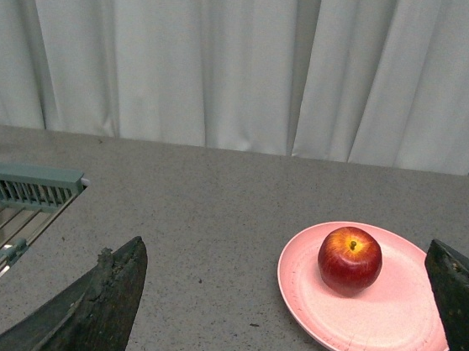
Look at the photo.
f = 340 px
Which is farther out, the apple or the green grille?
The green grille.

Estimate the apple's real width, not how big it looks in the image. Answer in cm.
7.7 cm.

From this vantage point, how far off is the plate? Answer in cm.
40.5 cm.

